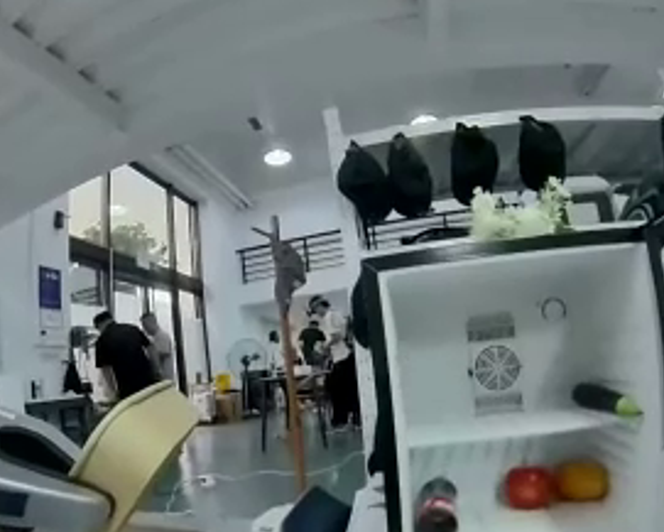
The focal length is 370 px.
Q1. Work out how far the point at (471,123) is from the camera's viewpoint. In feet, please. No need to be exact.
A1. Its depth is about 4 ft.

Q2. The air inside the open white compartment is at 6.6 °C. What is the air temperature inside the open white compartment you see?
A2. 6.6 °C

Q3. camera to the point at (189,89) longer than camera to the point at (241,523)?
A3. Yes.

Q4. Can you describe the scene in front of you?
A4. You are in a bright indoor space with tall windows, where several people are standing in the background. On the right is an open white compartment like a small fridge, holding a red and an orange round fruit or vegetable and a few other items. Dark bundles and pale flowers sit above it, and a curved yellowish piece is at the lower left.

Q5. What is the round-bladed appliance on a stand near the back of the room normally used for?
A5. It is a fan, used to move air and keep people cool.

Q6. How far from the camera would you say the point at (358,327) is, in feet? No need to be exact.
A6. I'd estimate 4 ft.

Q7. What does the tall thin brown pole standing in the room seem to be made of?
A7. Wood

